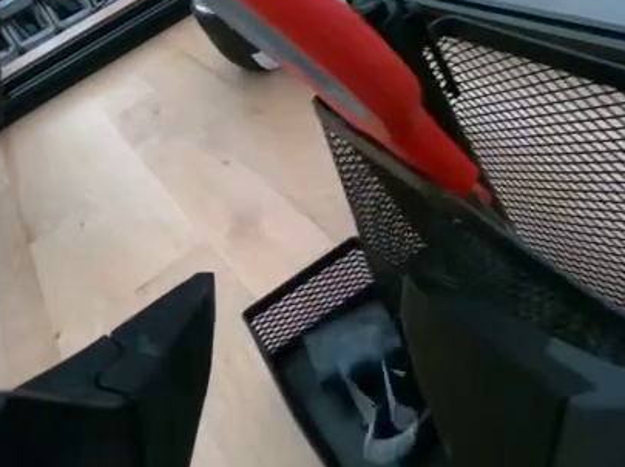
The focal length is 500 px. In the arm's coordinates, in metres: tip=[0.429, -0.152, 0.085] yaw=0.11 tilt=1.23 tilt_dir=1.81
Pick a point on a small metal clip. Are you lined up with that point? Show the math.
Small metal clip: at (383, 389)
Spot straight below the gripper: (377, 435)
Gap right in the image ~ 0.004 m
Gap up in the image ~ 0.017 m
Image right, in the arm's axes = (cos(yaw), sin(yaw)) = (cos(0.11), sin(0.11)) = (0.994, 0.110)
Image up, in the arm's axes = (-sin(yaw), cos(yaw)) = (-0.110, 0.994)
Move = gap right * image right + gap up * image up = 0.004 * (0.994, 0.110) + 0.017 * (-0.110, 0.994) = (0.002, 0.017) m
Goal = tip + move = (0.429, -0.152) + (0.002, 0.017) = (0.431, -0.135) m
Length of the move = sqrt(0.002**2 + 0.017**2) = 0.017 m
Lined up (within 0.02 m)? 0.017 < 0.02, so yes
